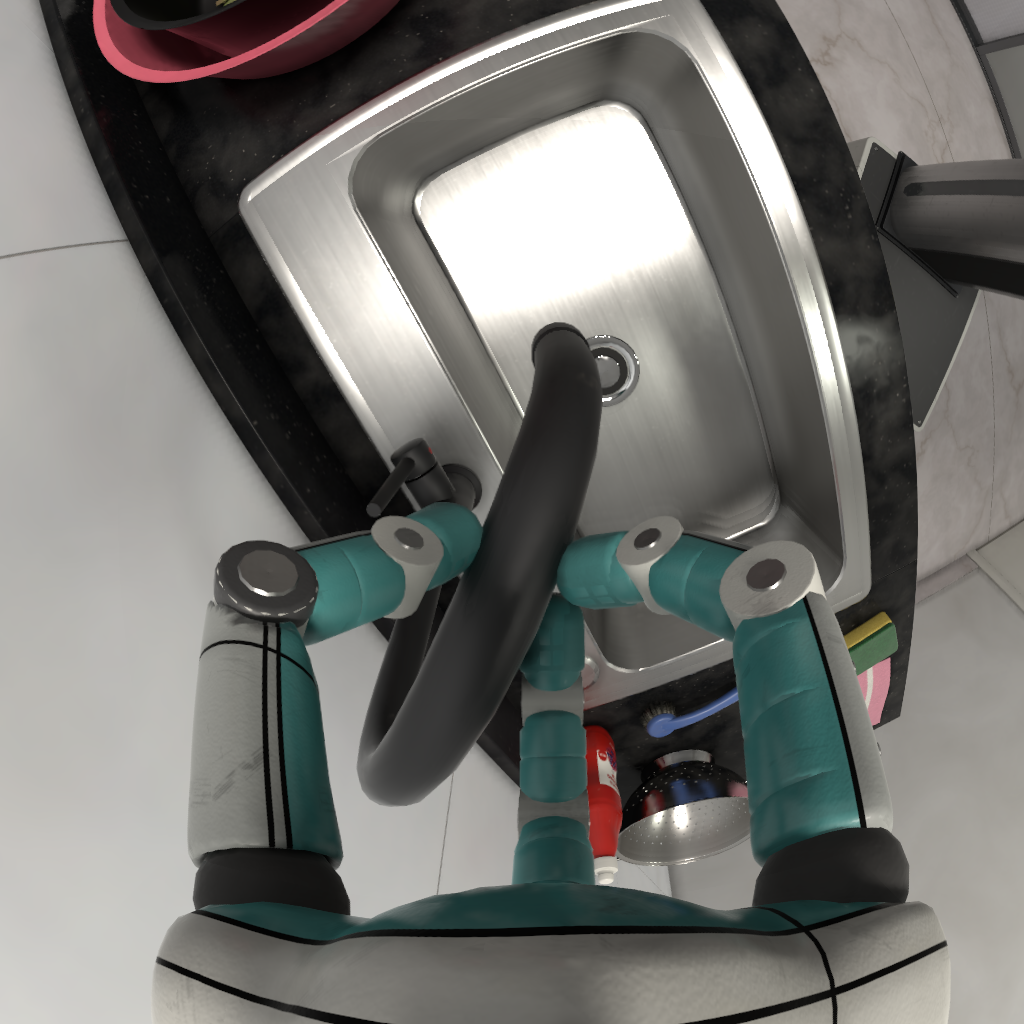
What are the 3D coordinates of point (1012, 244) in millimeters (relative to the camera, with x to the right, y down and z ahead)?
(816, -436, 435)

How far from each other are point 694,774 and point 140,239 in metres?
0.864

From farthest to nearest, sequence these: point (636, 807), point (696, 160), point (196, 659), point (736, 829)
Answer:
point (736, 829) > point (636, 807) > point (696, 160) > point (196, 659)

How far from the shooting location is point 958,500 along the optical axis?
1316 mm

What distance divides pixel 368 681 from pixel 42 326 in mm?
377

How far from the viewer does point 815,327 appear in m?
0.388

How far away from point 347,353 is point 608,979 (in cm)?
46.3

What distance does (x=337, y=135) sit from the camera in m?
0.325

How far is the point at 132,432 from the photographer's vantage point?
0.262 meters

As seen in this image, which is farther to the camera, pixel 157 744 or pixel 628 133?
pixel 628 133

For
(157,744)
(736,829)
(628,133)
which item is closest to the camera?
(157,744)

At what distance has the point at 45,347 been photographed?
0.201 m

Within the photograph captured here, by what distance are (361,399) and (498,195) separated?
0.290 metres

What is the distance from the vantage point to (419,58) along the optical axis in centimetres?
29.3

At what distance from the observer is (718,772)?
0.600m

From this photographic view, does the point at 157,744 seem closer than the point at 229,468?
Yes

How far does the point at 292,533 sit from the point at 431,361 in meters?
0.191

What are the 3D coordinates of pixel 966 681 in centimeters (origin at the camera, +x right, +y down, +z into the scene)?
(147.1, 54.9, 108.2)

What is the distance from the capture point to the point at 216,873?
0.037 meters

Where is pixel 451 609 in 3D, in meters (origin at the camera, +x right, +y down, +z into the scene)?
(-0.015, 0.024, 0.120)

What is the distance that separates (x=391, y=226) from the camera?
42.5 centimetres

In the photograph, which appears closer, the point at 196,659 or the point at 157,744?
the point at 157,744

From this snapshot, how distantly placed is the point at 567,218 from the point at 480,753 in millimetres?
625
